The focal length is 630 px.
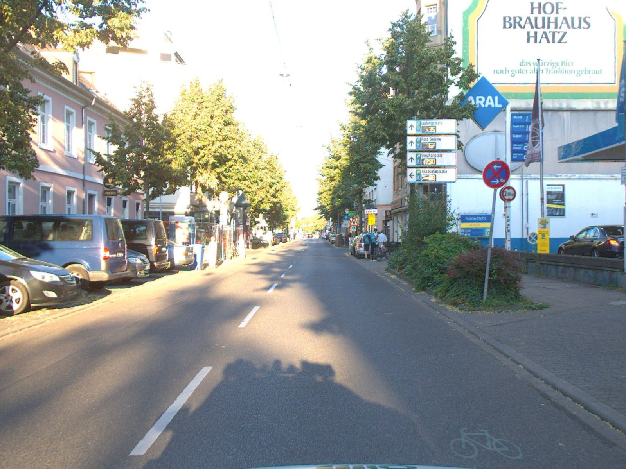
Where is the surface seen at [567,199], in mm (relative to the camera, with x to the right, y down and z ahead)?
(14205, -1838, 34778)

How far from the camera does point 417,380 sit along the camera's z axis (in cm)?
663

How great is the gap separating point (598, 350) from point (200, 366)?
16.3ft

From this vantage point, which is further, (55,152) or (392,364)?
(55,152)

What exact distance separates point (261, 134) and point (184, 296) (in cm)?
6372

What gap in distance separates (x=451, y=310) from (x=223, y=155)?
31204 mm

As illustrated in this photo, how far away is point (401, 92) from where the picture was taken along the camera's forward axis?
24.9m

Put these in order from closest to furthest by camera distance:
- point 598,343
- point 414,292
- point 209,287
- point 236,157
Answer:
point 598,343 → point 414,292 → point 209,287 → point 236,157

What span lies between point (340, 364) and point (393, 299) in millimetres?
7659

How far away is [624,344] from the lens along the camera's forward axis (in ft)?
26.9

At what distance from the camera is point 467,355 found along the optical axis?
315 inches

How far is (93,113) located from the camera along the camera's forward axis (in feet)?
116

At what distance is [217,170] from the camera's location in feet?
134

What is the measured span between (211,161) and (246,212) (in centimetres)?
2471

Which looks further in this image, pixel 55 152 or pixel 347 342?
pixel 55 152

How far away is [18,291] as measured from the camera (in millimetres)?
12465

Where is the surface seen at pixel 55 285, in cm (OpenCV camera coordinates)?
(-510, 97, 1271)

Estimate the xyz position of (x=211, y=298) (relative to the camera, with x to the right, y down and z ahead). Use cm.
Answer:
(-242, 145, 1521)

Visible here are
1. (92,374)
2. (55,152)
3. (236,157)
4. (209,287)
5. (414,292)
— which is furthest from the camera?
(236,157)

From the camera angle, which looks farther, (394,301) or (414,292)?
(414,292)

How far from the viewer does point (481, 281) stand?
13.3 m

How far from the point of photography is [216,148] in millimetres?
38786

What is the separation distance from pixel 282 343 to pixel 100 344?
2.65 m
